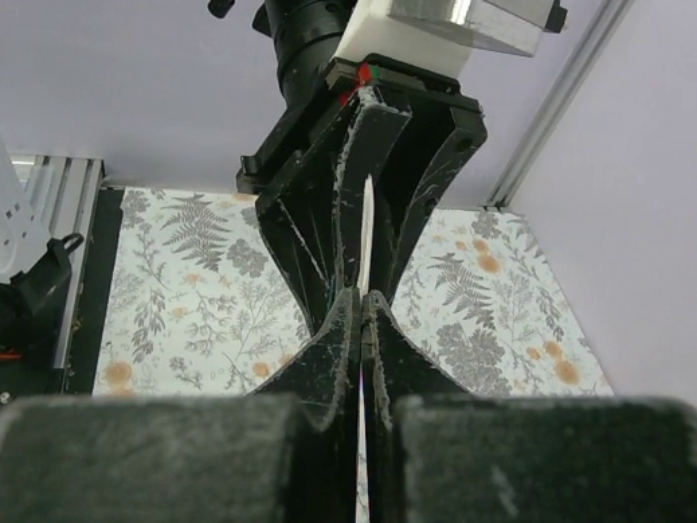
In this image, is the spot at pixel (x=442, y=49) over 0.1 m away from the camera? Yep
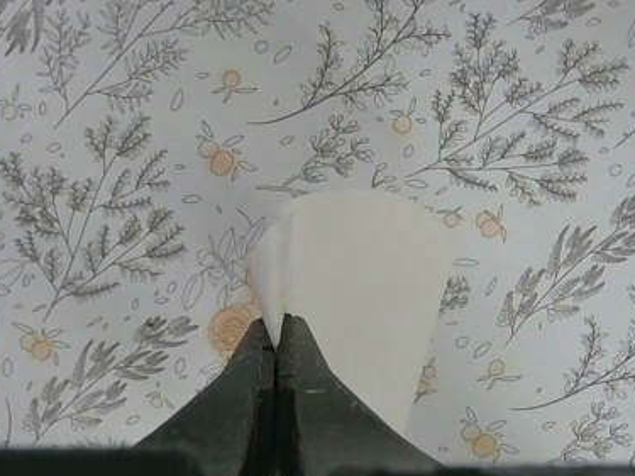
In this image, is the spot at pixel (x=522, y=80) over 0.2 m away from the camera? Yep
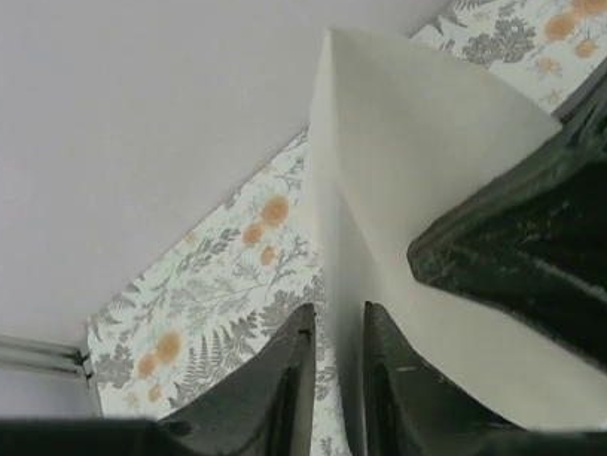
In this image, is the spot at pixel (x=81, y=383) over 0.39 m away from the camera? Yep
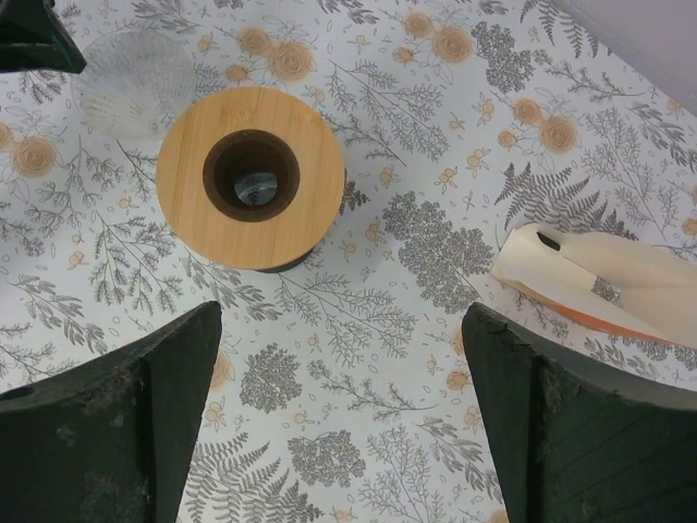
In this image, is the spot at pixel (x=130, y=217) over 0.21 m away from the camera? Yep
